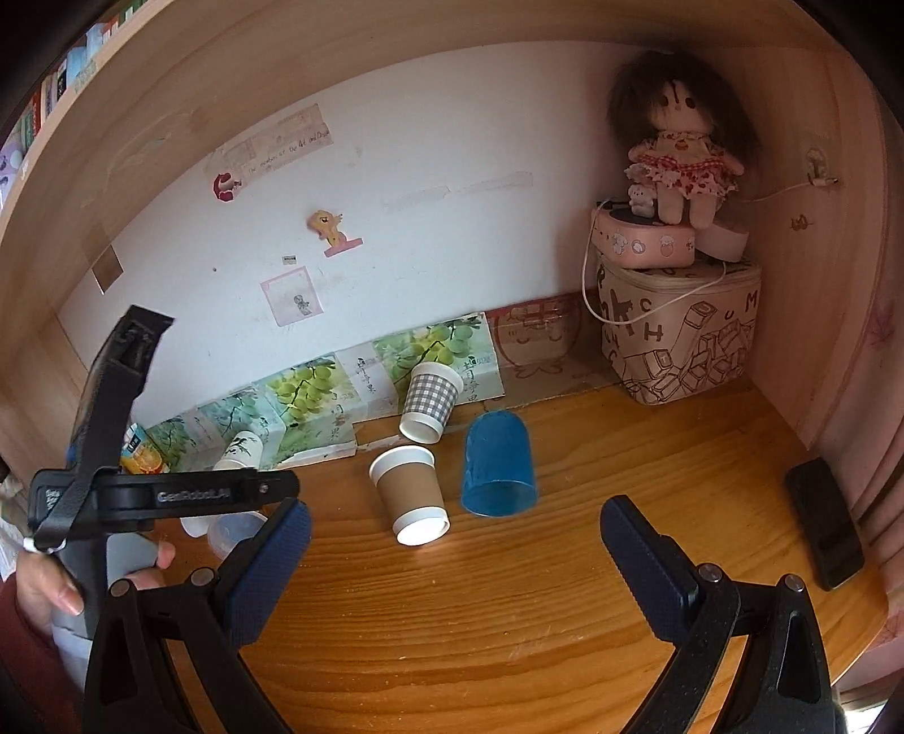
If this picture were rotated 180 degrees, would the brown paper cup at (403, 472) end up to the right or left of the doll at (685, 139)? Answer: right
If a wiper moved leftward across the whole photo, which would it pass later, the brown paper cup at (403, 472) or the doll? Answer: the brown paper cup
